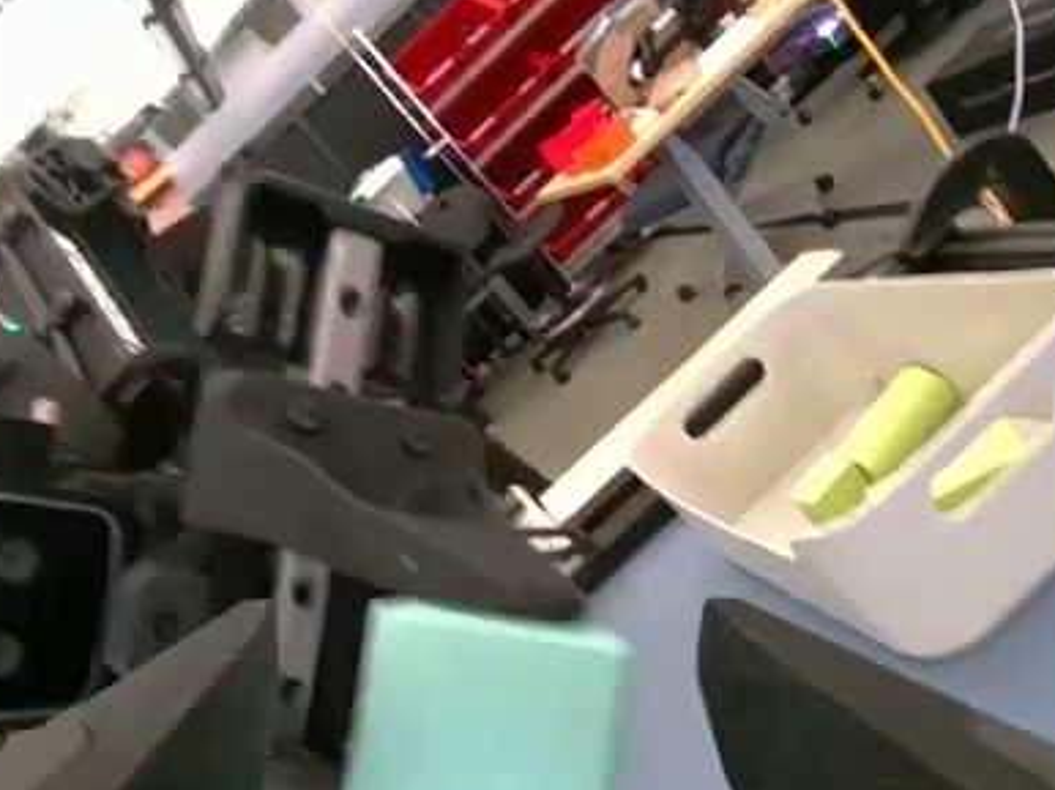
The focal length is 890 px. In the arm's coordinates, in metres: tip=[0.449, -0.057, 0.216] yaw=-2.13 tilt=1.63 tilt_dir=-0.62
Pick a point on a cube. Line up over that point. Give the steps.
Cube: at (476, 766)
Spot straight below the gripper: (485, 631)
Error right in the image: about -0.008 m
Error up in the image: about -0.014 m
Image right, in the arm's axes = (cos(yaw), sin(yaw)) = (cos(-2.13), sin(-2.13)) = (-0.531, -0.848)
Image up, in the arm's axes = (-sin(yaw), cos(yaw)) = (0.848, -0.531)
Move = error right * image right + error up * image up = -0.008 * (-0.531, -0.848) + (-0.014) * (0.848, -0.531) = (-0.008, 0.014) m
Target = tip + move = (0.449, -0.057) + (-0.008, 0.014) = (0.441, -0.043) m
Distance to move = sqrt((-0.008)^2 + 0.014^2) = 0.016 m
Lined up already (within 0.02 m)? 0.016 < 0.02, so yes
